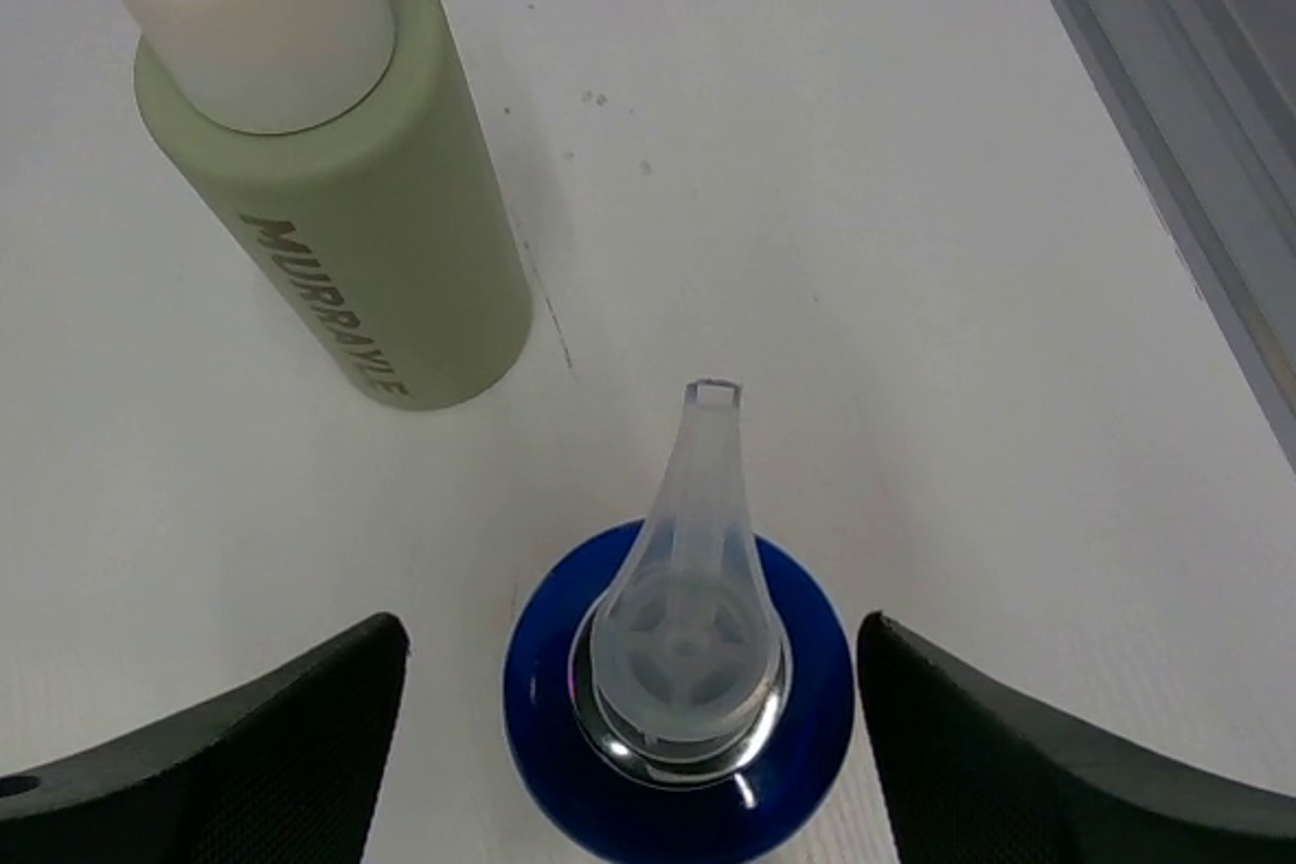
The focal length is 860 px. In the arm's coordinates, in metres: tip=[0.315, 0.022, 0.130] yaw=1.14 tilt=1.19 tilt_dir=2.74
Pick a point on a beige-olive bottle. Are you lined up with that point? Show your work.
Beige-olive bottle: pixel (369, 244)
Where the gripper would land if lowered vertically: (632, 628)
Offset right in the image ≈ -0.063 m
Offset up in the image ≈ 0.093 m
Image right, in the arm's axes = (cos(yaw), sin(yaw)) = (cos(1.14), sin(1.14)) = (0.418, 0.909)
Image up, in the arm's axes = (-sin(yaw), cos(yaw)) = (-0.909, 0.418)
Move = offset right × image right + offset up × image up = -0.063 × (0.418, 0.909) + 0.093 × (-0.909, 0.418) = (-0.111, -0.018) m
Goal = tip + move = (0.315, 0.022) + (-0.111, -0.018) = (0.204, 0.004) m
Distance to move = √((-0.111)² + (-0.018)²) = 0.112 m
Lined up (within 0.02 m)? 0.112 ≥ 0.02, so no
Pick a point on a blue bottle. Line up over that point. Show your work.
Blue bottle: pixel (663, 801)
Where the gripper would land if lowered vertically: (632, 628)
Offset right in the image ≈ 0.007 m
Offset up in the image ≈ -0.029 m
Image right, in the arm's axes = (cos(yaw), sin(yaw)) = (cos(1.14), sin(1.14)) = (0.418, 0.909)
Image up, in the arm's axes = (-sin(yaw), cos(yaw)) = (-0.909, 0.418)
Move = offset right × image right + offset up × image up = 0.007 × (0.418, 0.909) + (-0.029) × (-0.909, 0.418) = (0.029, -0.006) m
Goal = tip + move = (0.315, 0.022) + (0.029, -0.006) = (0.344, 0.016) m
Distance to move = √(0.029² + (-0.006)²) = 0.030 m
Already lined up (within 0.02 m)? 0.030 ≥ 0.02, so no
